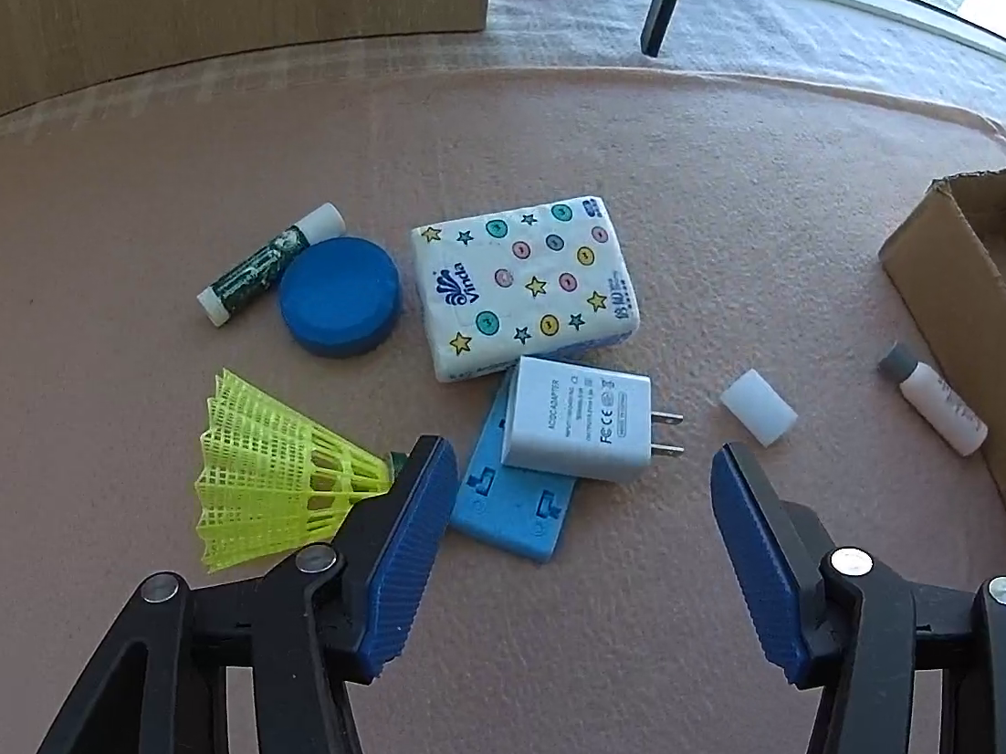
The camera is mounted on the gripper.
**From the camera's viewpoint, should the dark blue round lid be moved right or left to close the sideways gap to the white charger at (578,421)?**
right

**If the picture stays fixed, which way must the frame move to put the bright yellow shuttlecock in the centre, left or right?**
left

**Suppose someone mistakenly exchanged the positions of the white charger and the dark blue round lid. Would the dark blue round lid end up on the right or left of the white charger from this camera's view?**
right

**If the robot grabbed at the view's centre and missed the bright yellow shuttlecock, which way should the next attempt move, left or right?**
left

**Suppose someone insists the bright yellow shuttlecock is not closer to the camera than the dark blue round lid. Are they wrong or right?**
wrong

